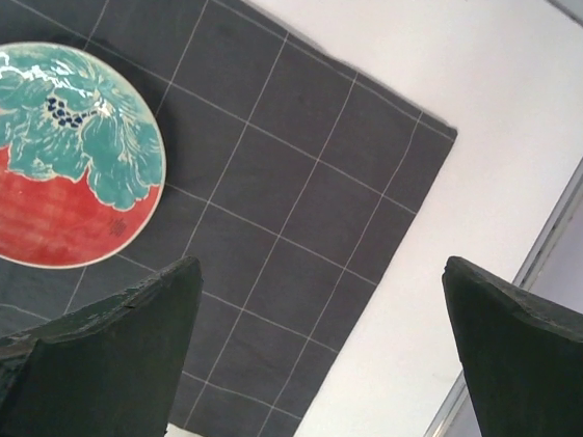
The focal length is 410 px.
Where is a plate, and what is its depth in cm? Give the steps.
Position in the image: (79, 156)
Endpoints: (78, 50), (78, 266)
Apparent size = 266 - 50 = 216 px
Actual size ≈ 21.1 cm
Depth = focal length × actual size / apparent size = 410 × 21.1 / 216 = 40.1 cm
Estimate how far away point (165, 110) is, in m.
0.424
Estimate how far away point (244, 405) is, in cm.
48.9
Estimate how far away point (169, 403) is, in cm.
11.8
